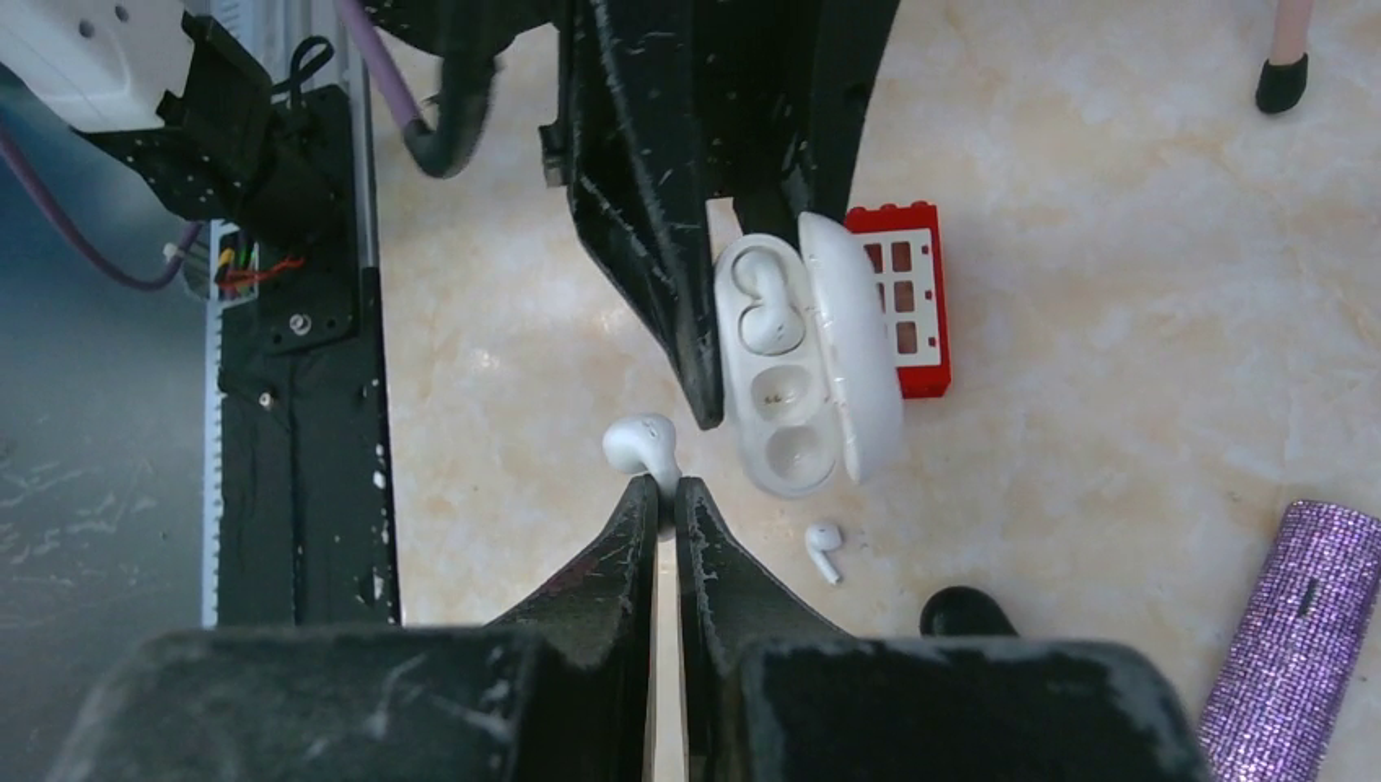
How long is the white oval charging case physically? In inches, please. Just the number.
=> 2.4
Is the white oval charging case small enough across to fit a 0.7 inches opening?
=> No
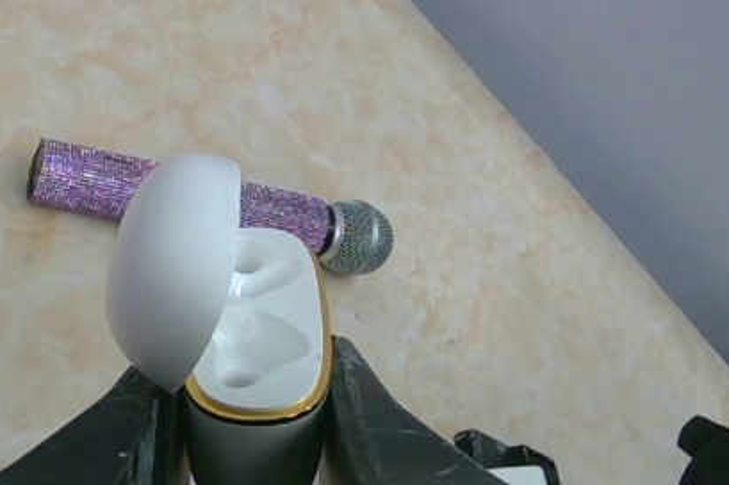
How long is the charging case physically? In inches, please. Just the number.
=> 2.1
